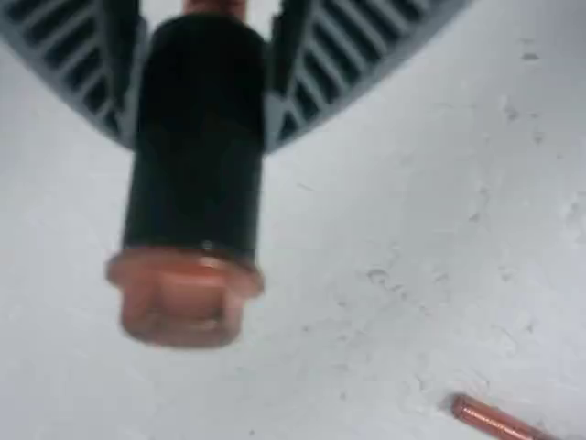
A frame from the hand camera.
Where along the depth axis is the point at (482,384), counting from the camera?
217 millimetres
